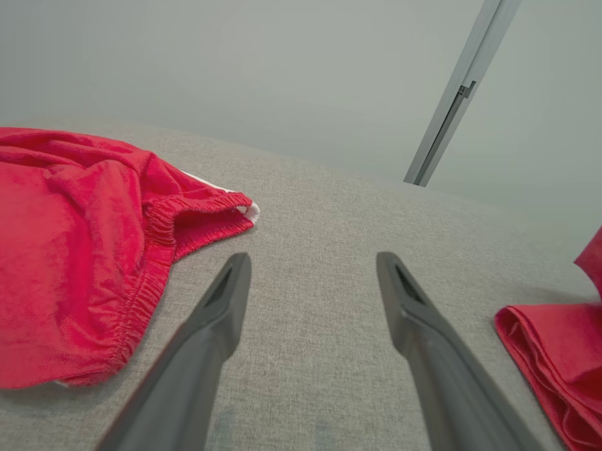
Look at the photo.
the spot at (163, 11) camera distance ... 46.9 centimetres
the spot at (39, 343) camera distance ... 12.3 centimetres
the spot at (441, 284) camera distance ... 23.2 centimetres
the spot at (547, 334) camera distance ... 19.2 centimetres
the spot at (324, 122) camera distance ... 56.1 centimetres
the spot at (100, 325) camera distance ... 14.0 centimetres
